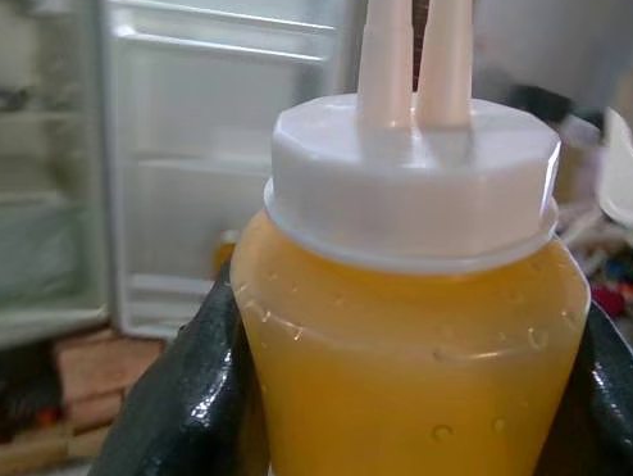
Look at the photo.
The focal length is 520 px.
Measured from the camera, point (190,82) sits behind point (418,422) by 84.8 cm.
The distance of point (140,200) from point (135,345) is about 32.1 cm.
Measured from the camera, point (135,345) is 108.4 cm away.
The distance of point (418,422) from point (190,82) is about 92.5 cm.
